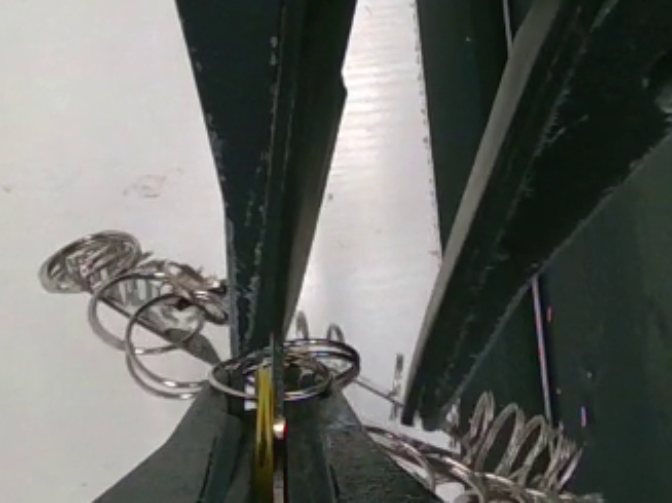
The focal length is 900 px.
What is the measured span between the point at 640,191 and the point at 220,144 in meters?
0.265

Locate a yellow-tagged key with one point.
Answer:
[264, 499]

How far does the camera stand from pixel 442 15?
363 mm

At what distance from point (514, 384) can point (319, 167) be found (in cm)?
22.5

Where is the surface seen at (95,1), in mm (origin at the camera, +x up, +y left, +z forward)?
(103, 99, 367)

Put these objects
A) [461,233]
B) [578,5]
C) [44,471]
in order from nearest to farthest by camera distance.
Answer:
1. [578,5]
2. [461,233]
3. [44,471]

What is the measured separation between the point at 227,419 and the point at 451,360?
0.133 ft

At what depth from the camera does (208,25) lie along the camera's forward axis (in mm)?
114

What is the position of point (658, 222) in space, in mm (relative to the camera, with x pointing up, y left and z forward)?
(11, -125, 352)

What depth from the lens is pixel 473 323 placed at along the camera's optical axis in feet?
0.442

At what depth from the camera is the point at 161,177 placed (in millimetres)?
360

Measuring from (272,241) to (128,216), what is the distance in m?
0.236

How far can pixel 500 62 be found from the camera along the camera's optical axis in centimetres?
36.1

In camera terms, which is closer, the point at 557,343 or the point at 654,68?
the point at 654,68

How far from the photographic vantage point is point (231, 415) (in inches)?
4.71

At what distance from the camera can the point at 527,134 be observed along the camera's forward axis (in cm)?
11.5

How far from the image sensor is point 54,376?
0.354 metres

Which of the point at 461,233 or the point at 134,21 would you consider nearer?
the point at 461,233
